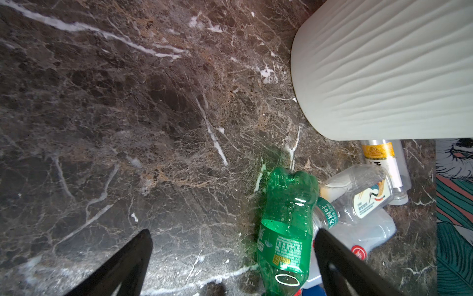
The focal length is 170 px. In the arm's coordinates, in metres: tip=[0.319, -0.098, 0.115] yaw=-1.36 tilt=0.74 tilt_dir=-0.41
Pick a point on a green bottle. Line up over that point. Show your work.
Green bottle: at (286, 231)
Where the gripper would land: (186, 202)
Error right in the image ~ 0.094 m
Error up in the image ~ -0.028 m
Image right, in the arm's axes = (cos(yaw), sin(yaw)) = (cos(-1.36), sin(-1.36)) = (0.209, -0.978)
Image up, in the arm's axes = (-sin(yaw), cos(yaw)) = (0.978, 0.209)
Move = error right * image right + error up * image up = 0.094 * (0.209, -0.978) + (-0.028) * (0.978, 0.209) = (-0.008, -0.098) m
New position = tip + move = (0.319, -0.098) + (-0.008, -0.098) = (0.311, -0.196) m
Distance to move = sqrt((-0.008)**2 + (-0.098)**2) = 0.098 m
Already lined up (within 0.02 m)? 0.098 >= 0.02, so no
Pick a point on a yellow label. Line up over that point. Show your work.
Yellow label: at (381, 151)
Where the gripper would land: (186, 202)
Error right in the image ~ 0.348 m
Error up in the image ~ 0.059 m
Image right, in the arm's axes = (cos(yaw), sin(yaw)) = (cos(-1.36), sin(-1.36)) = (0.209, -0.978)
Image up, in the arm's axes = (-sin(yaw), cos(yaw)) = (0.978, 0.209)
Move = error right * image right + error up * image up = 0.348 * (0.209, -0.978) + 0.059 * (0.978, 0.209) = (0.130, -0.328) m
New position = tip + move = (0.319, -0.098) + (0.130, -0.328) = (0.449, -0.426) m
Distance to move = sqrt(0.130**2 + (-0.328)**2) = 0.353 m
Already lined up (within 0.02 m)? 0.353 >= 0.02, so no
